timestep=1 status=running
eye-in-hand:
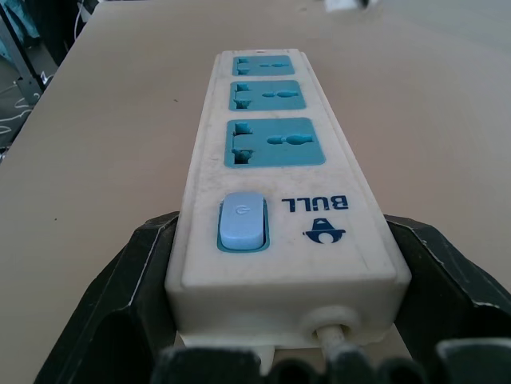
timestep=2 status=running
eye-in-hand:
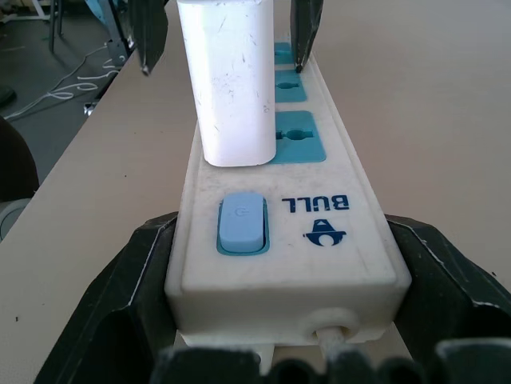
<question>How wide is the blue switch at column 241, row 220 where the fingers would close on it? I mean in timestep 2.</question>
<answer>1.1 cm</answer>
